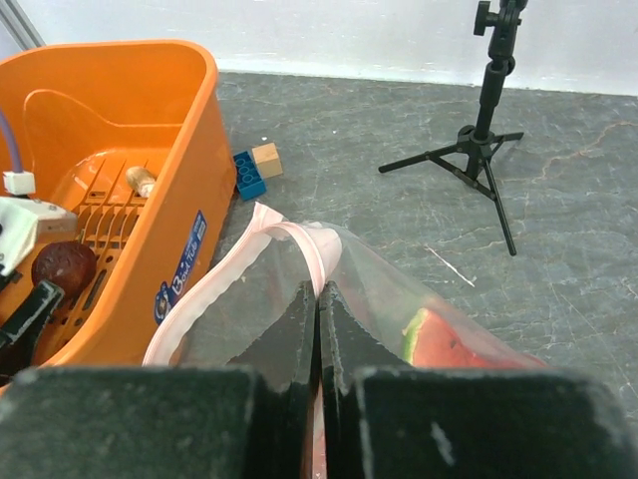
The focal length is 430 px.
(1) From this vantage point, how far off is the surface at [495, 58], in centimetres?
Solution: 37 cm or so.
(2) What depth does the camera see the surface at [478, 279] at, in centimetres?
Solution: Estimated at 43 cm.
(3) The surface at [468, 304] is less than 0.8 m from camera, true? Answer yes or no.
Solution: Yes.
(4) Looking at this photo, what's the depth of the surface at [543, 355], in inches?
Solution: I'd say 15 in.
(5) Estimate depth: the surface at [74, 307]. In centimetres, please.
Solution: It's roughly 45 cm from the lens.
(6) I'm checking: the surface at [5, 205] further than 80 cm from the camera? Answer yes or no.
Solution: No.
